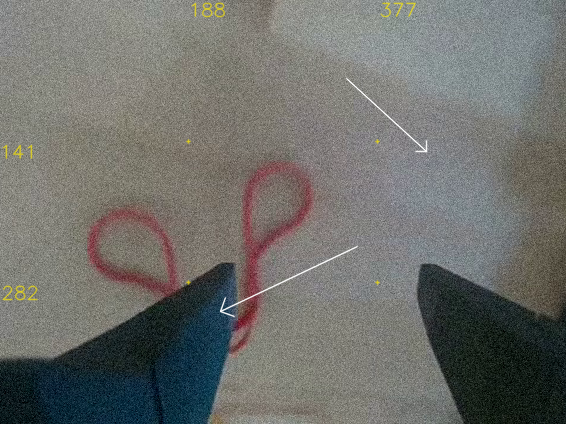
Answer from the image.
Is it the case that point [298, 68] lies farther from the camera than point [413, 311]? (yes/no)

no

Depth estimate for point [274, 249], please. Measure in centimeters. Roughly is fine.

15cm

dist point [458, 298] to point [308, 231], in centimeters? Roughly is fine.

8cm

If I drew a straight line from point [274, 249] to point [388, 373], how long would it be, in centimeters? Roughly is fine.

9cm

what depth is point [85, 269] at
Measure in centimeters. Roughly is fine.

14cm

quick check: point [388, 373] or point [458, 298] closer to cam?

point [458, 298]

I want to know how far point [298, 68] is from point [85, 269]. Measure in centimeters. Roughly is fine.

10cm

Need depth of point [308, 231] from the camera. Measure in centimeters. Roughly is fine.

15cm

